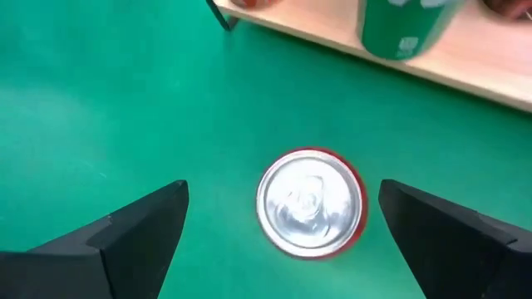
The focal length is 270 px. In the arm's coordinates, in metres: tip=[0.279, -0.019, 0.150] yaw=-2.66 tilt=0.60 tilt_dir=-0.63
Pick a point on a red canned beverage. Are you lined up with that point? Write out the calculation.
Red canned beverage: pixel (311, 203)
Where the gripper would land if lowered straight down: (303, 195)
Gap right in the picture ≈ 0.004 m
Gap up in the picture ≈ -0.004 m
Picture right, in the arm's axes = (cos(yaw), sin(yaw)) = (cos(-2.66), sin(-2.66)) = (-0.886, -0.463)
Picture up, in the arm's axes = (-sin(yaw), cos(yaw)) = (0.463, -0.886)
Move = gap right × picture right + gap up × picture up = 0.004 × (-0.886, -0.463) + (-0.004) × (0.463, -0.886) = (-0.005, 0.002) m
New position = tip + move = (0.279, -0.019) + (-0.005, 0.002) = (0.274, -0.017) m
Length of the move = √((-0.005)² + 0.002²) = 0.005 m
Lined up (within 0.02 m)? 0.005 < 0.02, so yes
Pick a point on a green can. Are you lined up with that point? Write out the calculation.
Green can: pixel (406, 29)
Where the gripper would land if lowered straight down: (303, 195)
Gap right in the picture ≈ 0.065 m
Gap up in the picture ≈ 0.108 m
Picture right, in the arm's axes = (cos(yaw), sin(yaw)) = (cos(-2.66), sin(-2.66)) = (-0.886, -0.463)
Picture up, in the arm's axes = (-sin(yaw), cos(yaw)) = (0.463, -0.886)
Move = gap right × picture right + gap up × picture up = 0.065 × (-0.886, -0.463) + 0.108 × (0.463, -0.886) = (-0.008, -0.126) m
New position = tip + move = (0.279, -0.019) + (-0.008, -0.126) = (0.271, -0.145) m
Length of the move = √((-0.008)² + (-0.126)²) = 0.126 m
Lined up (within 0.02 m)? 0.126 ≥ 0.02, so no
